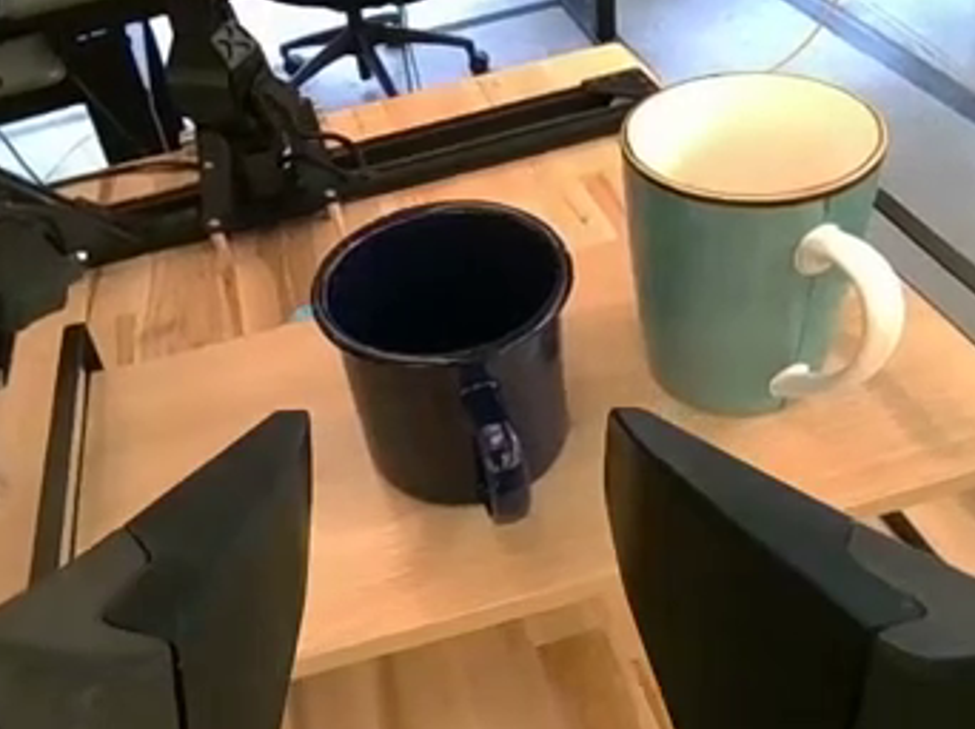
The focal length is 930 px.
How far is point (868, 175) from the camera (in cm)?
32.0
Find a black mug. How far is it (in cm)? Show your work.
Location: (443, 283)
Endpoints: (434, 503), (446, 204)
Apparent size = √((446 − 434)² + (503 − 204)²) = 299 px
Physical size ≈ 12.6 cm
Distance from the camera = focal length × physical size / apparent size = 930 × 12.6 / 299 = 39.2 cm
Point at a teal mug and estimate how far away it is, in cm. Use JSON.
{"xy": [754, 146], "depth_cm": 34.2}
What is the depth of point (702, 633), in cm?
8.1
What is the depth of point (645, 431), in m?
0.10
